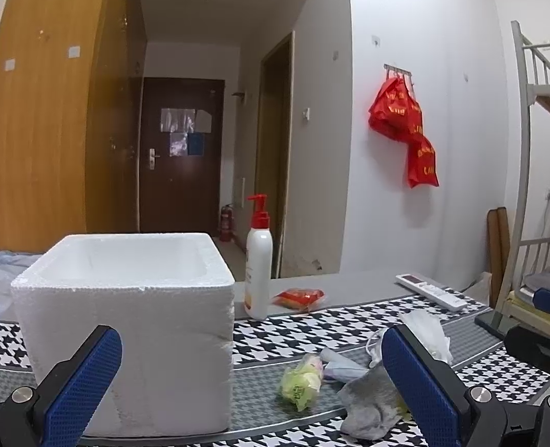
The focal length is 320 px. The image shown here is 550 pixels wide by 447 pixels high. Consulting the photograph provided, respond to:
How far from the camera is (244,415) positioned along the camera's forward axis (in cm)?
28.2

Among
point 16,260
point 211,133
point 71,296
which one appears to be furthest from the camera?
point 211,133

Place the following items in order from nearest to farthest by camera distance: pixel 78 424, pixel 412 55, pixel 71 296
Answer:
pixel 78 424
pixel 71 296
pixel 412 55

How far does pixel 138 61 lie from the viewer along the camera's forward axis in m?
2.841

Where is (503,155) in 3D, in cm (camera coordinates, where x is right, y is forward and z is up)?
(183.6, 199.9, 55.1)

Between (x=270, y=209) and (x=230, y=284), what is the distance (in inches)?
112.18

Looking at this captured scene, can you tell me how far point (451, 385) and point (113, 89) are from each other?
2.190 m

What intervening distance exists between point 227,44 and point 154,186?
2093mm

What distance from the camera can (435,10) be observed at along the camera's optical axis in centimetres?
155.3

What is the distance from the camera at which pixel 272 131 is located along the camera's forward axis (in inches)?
114.79

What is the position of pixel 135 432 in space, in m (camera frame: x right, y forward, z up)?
(-0.127, 0.226, -0.196)

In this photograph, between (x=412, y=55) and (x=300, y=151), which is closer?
(x=412, y=55)

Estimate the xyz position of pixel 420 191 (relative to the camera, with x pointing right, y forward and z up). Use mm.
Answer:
(863, 1727, 195)

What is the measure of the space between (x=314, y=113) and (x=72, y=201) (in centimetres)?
146.7

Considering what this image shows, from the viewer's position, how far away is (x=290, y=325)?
1.586 feet

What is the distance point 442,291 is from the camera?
1.949ft

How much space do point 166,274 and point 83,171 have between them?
1.173m

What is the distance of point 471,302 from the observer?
1.887 feet

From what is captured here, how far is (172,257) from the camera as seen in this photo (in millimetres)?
367

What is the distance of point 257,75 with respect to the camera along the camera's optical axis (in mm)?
2986

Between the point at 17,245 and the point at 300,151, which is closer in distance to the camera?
the point at 17,245

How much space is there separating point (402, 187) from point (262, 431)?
5.379 ft

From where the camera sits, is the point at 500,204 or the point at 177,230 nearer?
the point at 500,204
